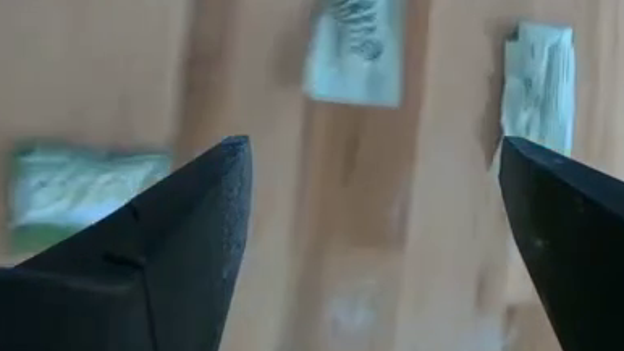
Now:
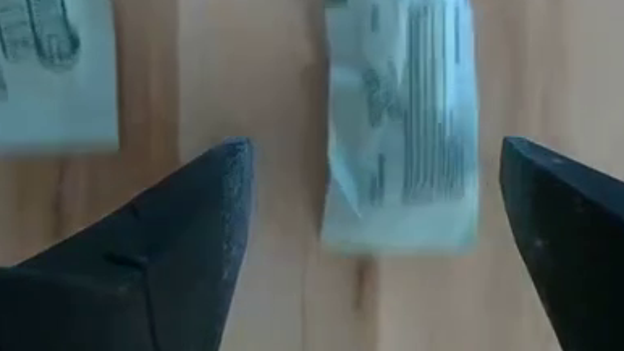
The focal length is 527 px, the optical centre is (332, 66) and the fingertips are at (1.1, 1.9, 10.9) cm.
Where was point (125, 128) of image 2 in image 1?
[398, 97]
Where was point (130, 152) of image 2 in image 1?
[403, 110]
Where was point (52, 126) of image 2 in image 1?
[364, 91]
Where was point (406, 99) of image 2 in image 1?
[543, 97]
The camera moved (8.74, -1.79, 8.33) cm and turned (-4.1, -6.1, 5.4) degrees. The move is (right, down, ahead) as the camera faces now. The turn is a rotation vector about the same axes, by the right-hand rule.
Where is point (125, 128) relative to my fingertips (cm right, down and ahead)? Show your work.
In image 1: (398, 97)
Lens distortion: small
Corrected for the turn = (398, 97) rotated by (4.1, 6.1, -5.4) degrees = (457, 50)
Parallax in x = 457 - 125 = 332 px
Pixels from centre = 457 - 332 = 125 px
Depth = (focal length × move right - pixels from centre × move ahead) / parallax = (527 × 8.74 - 125 × 8.33) / 332 = (4605.98 - 1041.25) / 332 = 3564.73 / 332 = 10.7 cm
Right of the camera = (x - centre x) × depth / focal length = (125 - 332) × 10.7 / 527 = -4.2 cm
Down from the camera = (y - centre y) × depth / focal length = (128 - 66) × 10.7 / 527 = 1.3 cm
From the fingertips = (right, down, depth) - fingertips = (-4.2, 1.3, 10.7) - (1.1, 1.9, 10.9) = (-5.3, -0.6, -0.2) cm
Between the fingers? no
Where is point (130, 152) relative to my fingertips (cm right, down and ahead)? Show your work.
In image 1: (403, 110)
Lens distortion: small
Corrected for the turn = (403, 110) rotated by (4.1, 6.1, -5.4) degrees = (463, 63)
Parallax in x = 463 - 130 = 333 px
Pixels from centre = 463 - 332 = 131 px
Depth = (focal length × move right - pixels from centre × move ahead) / parallax = (527 × 8.74 - 131 × 8.33) / 333 = (4605.98 - 1091.23) / 333 = 3514.75 / 333 = 10.6 cm
Right of the camera = (x - centre x) × depth / focal length = (130 - 332) × 10.6 / 527 = -4.1 cm
Down from the camera = (y - centre y) × depth / focal length = (152 - 66) × 10.6 / 527 = 1.7 cm
From the fingertips = (right, down, depth) - fingertips = (-4.1, 1.7, 10.6) - (1.1, 1.9, 10.9) = (-5.2, -0.2, -0.3) cm
Between the fingers? no
